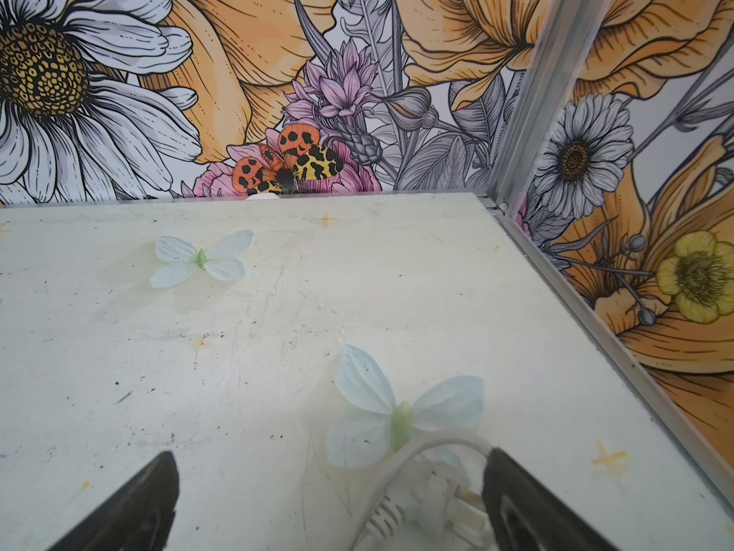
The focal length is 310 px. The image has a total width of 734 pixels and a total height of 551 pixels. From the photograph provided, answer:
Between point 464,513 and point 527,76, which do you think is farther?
point 527,76

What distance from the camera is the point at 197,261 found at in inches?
11.64

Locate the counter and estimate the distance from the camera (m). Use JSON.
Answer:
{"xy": [232, 381], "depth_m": 0.206}

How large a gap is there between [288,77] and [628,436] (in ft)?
1.40

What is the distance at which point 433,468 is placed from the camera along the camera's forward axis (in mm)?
159

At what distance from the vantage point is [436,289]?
0.30 m

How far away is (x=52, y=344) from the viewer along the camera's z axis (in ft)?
0.69

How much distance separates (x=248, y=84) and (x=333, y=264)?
228 millimetres

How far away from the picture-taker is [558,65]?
1.247ft

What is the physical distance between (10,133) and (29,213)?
0.301ft

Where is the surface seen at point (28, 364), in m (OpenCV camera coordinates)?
(-0.252, 0.062, 0.198)

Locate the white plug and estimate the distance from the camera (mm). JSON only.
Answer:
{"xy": [418, 515], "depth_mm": 146}

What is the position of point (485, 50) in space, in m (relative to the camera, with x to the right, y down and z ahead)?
(0.132, -0.239, 0.384)

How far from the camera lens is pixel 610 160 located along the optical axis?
34.5 cm

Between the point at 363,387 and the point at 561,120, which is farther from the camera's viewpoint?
the point at 561,120

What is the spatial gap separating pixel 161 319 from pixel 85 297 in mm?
83

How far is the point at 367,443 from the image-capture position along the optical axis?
188 mm

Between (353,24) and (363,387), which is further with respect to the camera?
(353,24)

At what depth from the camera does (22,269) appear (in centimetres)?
26.6
